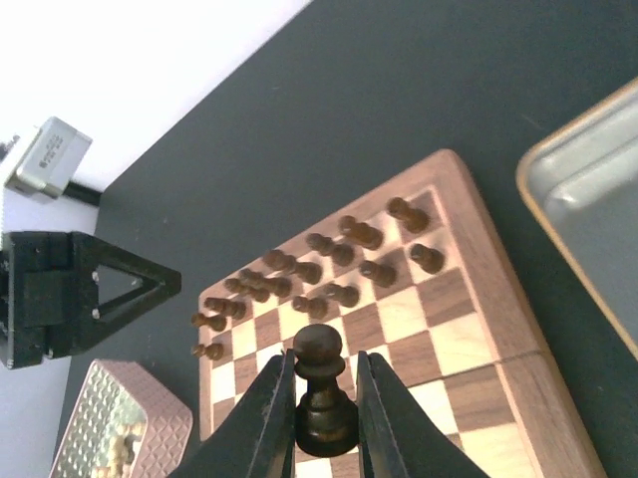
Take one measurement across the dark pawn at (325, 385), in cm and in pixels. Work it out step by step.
Actual size ≈ 2.8 cm
Opposite edges: (324, 324), (327, 456)
Apparent size = sqrt((327 - 324)^2 + (456 - 324)^2) = 132 px
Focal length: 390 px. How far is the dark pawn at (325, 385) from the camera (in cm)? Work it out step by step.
Distance = focal length * actual size / apparent size = 390 * 2.8 / 132 = 8.3 cm
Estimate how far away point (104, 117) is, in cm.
68.2
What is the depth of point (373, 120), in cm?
35.6
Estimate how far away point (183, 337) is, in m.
0.45
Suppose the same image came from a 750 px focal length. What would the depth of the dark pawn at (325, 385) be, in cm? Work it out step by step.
Distance = focal length * actual size / apparent size = 750 * 2.8 / 132 = 15.9 cm
